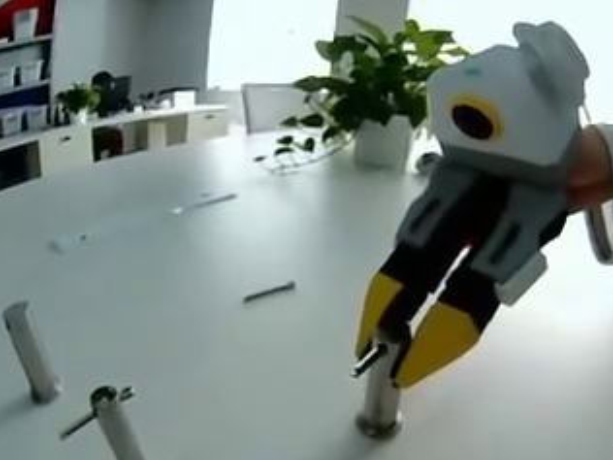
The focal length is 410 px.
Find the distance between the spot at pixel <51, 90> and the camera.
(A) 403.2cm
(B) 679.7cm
A
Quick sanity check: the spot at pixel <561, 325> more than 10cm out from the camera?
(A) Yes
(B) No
A
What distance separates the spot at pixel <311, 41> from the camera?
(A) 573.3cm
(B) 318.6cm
B
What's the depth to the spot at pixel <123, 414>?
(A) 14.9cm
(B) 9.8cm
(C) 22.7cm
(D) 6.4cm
A
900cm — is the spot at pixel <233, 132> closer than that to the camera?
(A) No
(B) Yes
B
